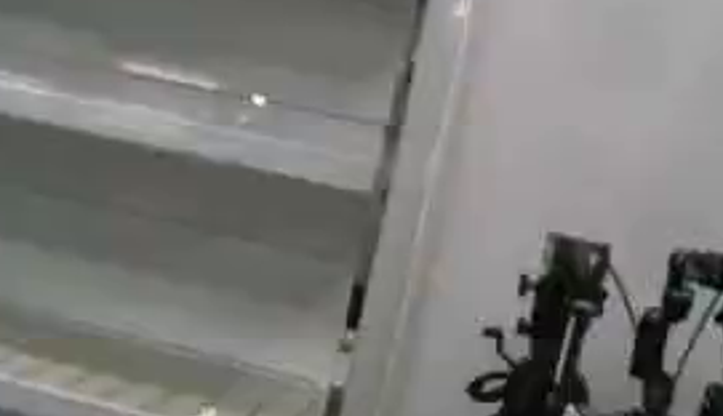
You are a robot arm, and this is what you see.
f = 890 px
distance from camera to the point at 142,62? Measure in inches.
59.9in.
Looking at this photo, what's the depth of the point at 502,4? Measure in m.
1.573m.
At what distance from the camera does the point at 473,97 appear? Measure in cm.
156.8cm.
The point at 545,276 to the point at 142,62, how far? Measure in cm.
78.9cm.
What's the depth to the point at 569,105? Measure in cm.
156.0cm.
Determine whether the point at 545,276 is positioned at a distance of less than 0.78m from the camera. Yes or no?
No.
